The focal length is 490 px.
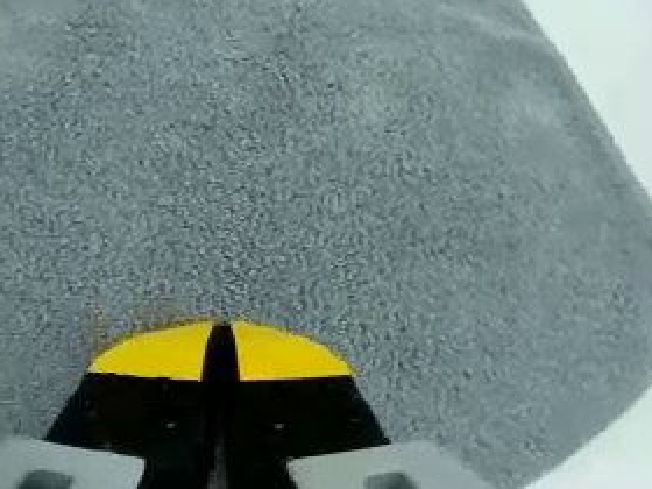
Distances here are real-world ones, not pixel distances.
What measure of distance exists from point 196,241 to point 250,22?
87mm

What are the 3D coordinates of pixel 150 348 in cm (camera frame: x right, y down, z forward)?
(-3.4, 2.2, 9.5)

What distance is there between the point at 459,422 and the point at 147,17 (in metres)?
0.173

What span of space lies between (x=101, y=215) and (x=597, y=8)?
314 mm

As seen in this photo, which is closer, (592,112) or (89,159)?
(89,159)

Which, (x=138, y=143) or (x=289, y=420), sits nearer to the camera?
(x=289, y=420)

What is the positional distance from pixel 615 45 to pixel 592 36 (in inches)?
0.89

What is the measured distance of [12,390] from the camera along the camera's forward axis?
10.5 cm

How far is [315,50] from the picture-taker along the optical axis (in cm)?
16.9

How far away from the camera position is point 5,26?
0.451 feet

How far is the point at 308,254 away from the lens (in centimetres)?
14.2

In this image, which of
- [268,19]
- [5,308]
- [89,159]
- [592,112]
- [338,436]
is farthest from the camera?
[592,112]

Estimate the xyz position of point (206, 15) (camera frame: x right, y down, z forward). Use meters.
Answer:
(-0.043, -0.084, 0.163)

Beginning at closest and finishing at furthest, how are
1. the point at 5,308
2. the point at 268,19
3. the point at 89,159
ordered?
the point at 5,308 → the point at 89,159 → the point at 268,19

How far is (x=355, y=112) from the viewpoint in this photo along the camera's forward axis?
0.535ft

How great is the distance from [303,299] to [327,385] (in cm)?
4.8

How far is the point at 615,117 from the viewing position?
8.68 inches

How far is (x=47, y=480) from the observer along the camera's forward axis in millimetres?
60

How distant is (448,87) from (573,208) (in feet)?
0.231

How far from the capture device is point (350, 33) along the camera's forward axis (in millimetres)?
177

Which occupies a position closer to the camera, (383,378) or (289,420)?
(289,420)

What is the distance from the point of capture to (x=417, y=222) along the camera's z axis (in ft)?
0.510

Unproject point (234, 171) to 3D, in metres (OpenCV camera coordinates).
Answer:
(-0.027, -0.022, 0.145)
